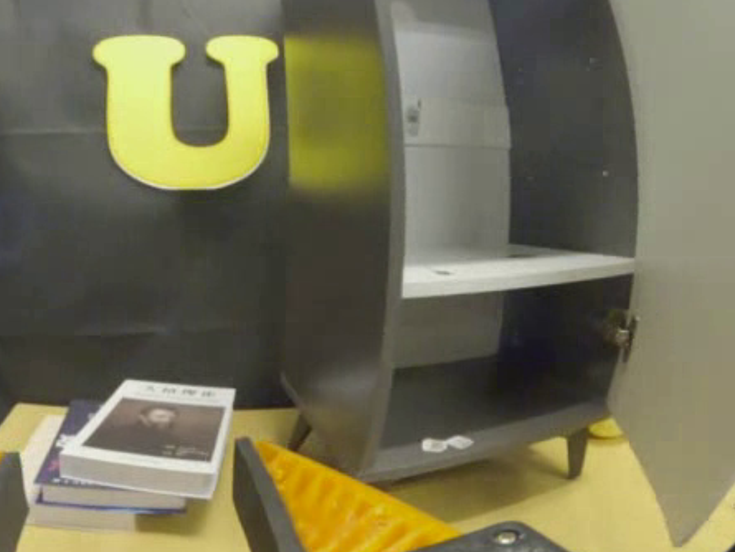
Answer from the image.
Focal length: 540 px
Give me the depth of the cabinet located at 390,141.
46.7 cm

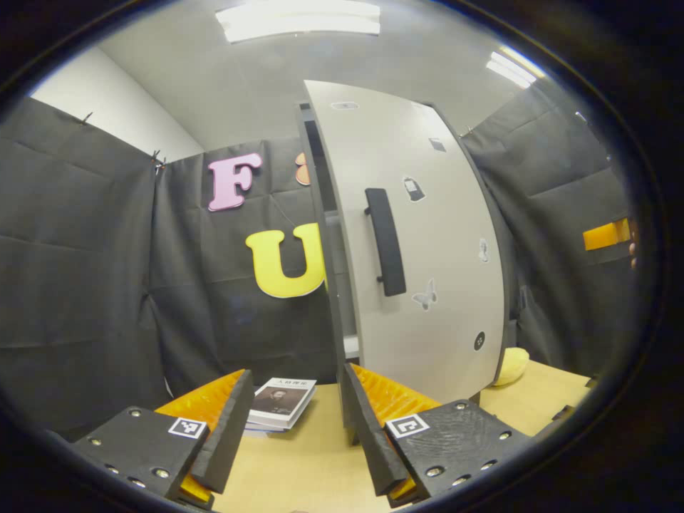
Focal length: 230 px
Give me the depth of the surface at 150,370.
60.1 cm

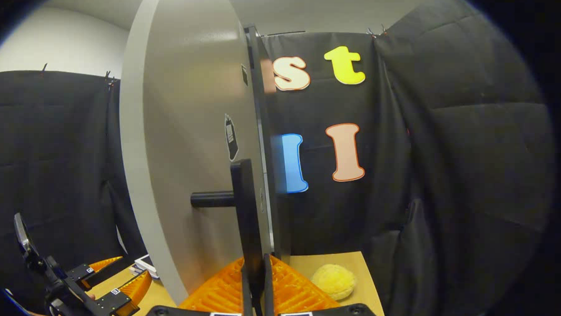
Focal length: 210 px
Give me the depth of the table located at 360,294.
51.4 cm

